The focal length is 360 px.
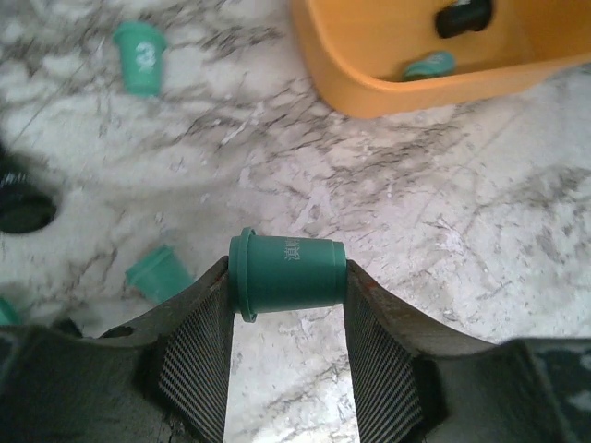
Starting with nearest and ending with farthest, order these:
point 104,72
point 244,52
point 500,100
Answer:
point 104,72, point 244,52, point 500,100

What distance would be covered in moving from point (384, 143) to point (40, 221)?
253mm

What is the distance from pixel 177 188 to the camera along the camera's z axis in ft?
0.847

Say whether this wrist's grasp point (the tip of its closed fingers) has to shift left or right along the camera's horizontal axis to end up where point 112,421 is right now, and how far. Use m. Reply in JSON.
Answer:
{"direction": "left", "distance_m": 0.022}

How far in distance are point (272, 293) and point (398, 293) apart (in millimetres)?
169

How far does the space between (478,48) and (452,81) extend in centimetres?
13.4

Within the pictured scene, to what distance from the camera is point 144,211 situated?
250 mm

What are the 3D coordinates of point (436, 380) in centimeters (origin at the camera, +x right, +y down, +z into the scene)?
(1.9, 2.1, 4.8)

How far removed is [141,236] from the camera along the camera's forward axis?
246mm

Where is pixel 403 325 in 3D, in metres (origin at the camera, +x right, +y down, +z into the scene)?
(0.024, 0.023, 0.080)

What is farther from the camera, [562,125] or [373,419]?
[562,125]

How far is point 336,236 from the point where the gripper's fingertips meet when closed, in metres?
0.128

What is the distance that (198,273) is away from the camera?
0.813ft

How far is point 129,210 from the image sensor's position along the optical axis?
24.9cm

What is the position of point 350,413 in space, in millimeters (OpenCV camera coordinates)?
(38, 131, 246)

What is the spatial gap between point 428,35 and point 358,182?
161 millimetres

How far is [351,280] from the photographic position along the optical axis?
0.397 ft

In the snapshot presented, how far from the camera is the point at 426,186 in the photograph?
0.968ft

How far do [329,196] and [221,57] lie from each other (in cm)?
14.1

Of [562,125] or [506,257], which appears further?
[562,125]

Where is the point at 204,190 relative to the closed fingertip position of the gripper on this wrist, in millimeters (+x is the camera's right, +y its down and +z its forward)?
(-59, -41, 112)

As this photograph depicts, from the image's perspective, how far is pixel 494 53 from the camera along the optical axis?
0.336m

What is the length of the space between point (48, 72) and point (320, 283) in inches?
10.38

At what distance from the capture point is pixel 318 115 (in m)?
0.292

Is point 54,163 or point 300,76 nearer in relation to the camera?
point 54,163

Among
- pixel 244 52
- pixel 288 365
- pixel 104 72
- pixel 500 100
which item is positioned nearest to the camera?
pixel 288 365

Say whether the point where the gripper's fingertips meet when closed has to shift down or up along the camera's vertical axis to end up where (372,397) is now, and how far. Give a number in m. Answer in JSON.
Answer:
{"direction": "down", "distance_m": 0.025}
